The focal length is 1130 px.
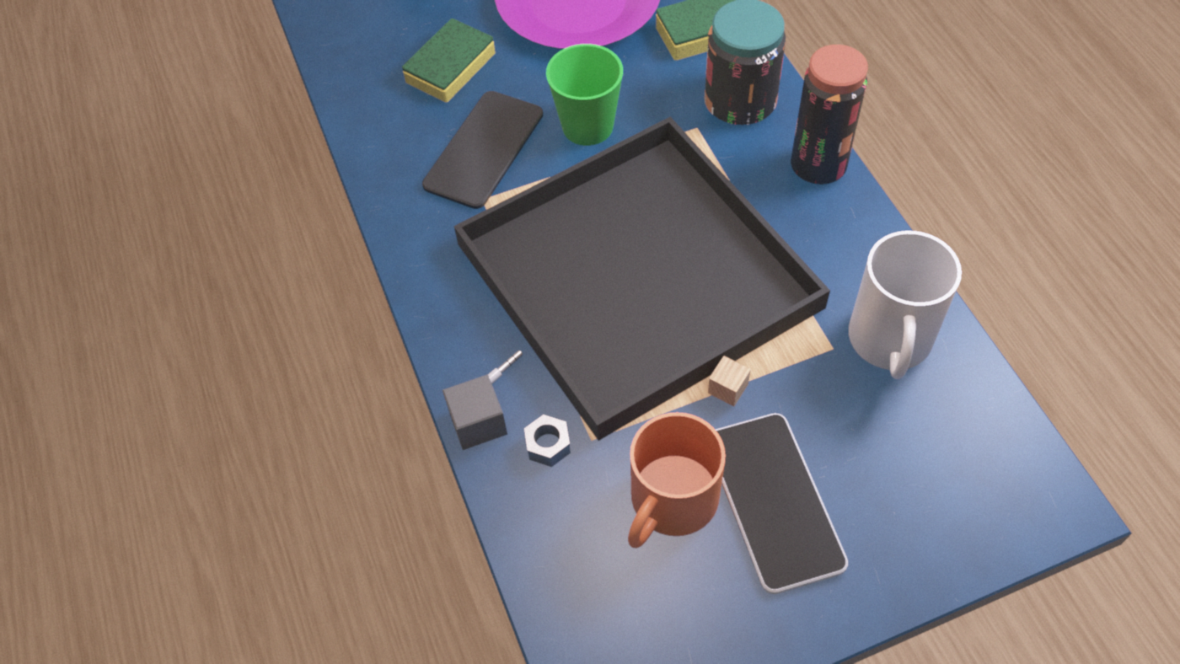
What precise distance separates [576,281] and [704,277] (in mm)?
128

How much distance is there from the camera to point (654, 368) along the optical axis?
1.085 m

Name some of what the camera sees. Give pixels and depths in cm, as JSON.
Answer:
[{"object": "jar", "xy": [744, 61], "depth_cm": 116.6}, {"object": "nut", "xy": [541, 430], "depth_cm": 104.4}]

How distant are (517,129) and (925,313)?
49.9cm

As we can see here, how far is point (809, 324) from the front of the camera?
3.634ft

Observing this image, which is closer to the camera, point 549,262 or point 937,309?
point 937,309

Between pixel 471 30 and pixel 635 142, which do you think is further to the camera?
pixel 471 30

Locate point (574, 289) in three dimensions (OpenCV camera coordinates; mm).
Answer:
(-16, -43, 1137)

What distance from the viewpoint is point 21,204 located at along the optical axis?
2.267 metres

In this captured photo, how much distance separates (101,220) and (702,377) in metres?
1.603

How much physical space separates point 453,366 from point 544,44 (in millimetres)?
425

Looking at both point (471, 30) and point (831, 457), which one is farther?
point (471, 30)

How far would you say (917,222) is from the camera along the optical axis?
2.156 meters

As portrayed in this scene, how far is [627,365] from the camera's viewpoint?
1.088m

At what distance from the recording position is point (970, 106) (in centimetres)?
230.8

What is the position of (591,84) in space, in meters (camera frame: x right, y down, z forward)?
(0.001, -0.272, 1.244)

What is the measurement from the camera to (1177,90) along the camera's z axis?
90.92 inches

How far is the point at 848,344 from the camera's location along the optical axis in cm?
109.4
